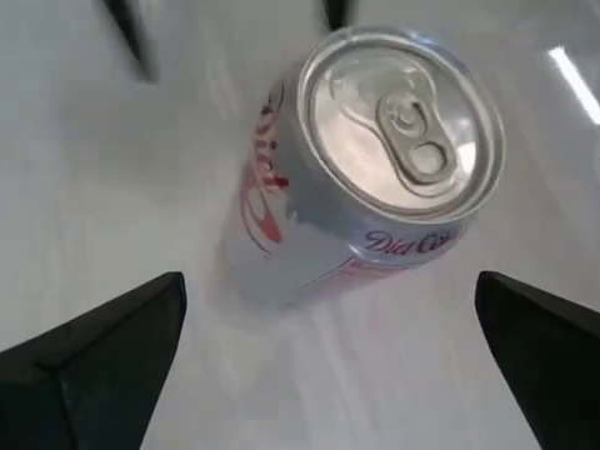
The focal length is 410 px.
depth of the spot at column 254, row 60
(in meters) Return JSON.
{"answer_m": 0.240}

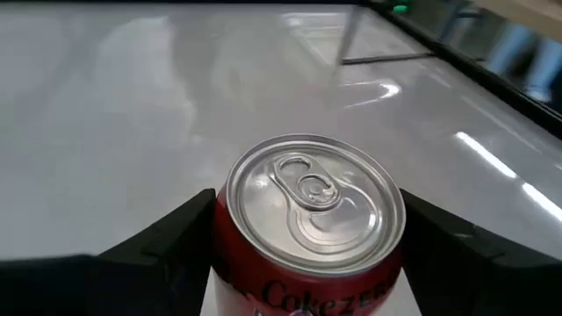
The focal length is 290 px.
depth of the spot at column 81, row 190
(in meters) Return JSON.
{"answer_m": 0.217}

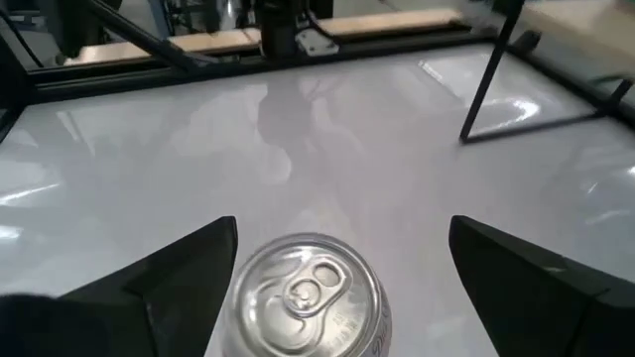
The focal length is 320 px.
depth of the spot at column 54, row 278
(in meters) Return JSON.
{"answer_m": 0.252}

